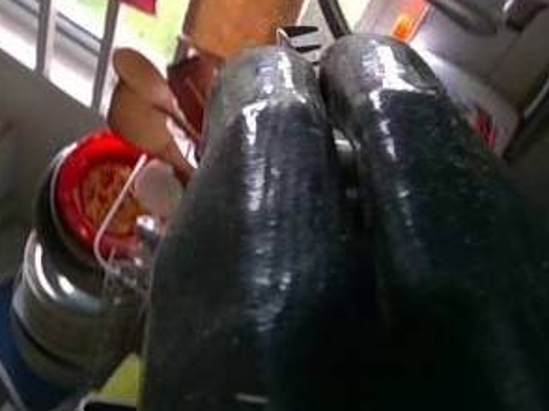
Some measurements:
Which one's nearer, pixel <462, 124> or pixel <53, 305>?
Pixel <462, 124>.
From where the camera sits, does pixel <28, 408> lie nearer than pixel <437, 111>? Write 1 for yes and 0 for no.
0
Estimate the depth separation of pixel <51, 331> relative to pixel <53, 185>.
18.6 centimetres.
How distant is pixel <43, 195> from pixel <462, 124>?
85.5 centimetres.
Tell me the distance from the viewpoint to pixel <43, 195>.
87.6 centimetres.
How far is it from pixel <437, 111> over to pixel <51, 331>?
105.0 centimetres.
